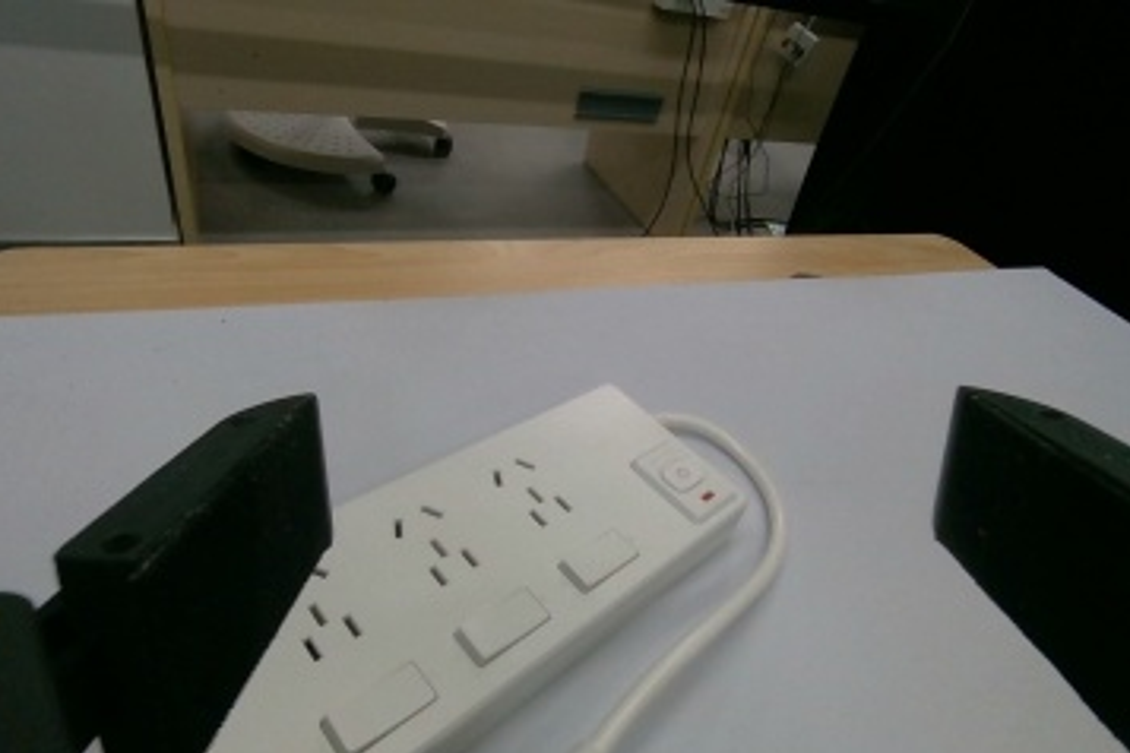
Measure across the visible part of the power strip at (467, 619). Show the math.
Actual size ≈ 8.8 cm
Opposite edges: (365, 494), (527, 692)
Apparent size = sqrt((527 - 365)^2 + (692 - 494)^2) = 256 px
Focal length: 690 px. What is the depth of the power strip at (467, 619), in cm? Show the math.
Depth = focal length * actual size / apparent size = 690 * 8.8 / 256 = 23.7 cm
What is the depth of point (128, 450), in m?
0.269
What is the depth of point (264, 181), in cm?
173.7
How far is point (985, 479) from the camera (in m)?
0.087
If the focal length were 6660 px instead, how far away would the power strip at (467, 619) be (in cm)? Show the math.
Depth = focal length * actual size / apparent size = 6660 * 8.8 / 256 = 228.9 cm
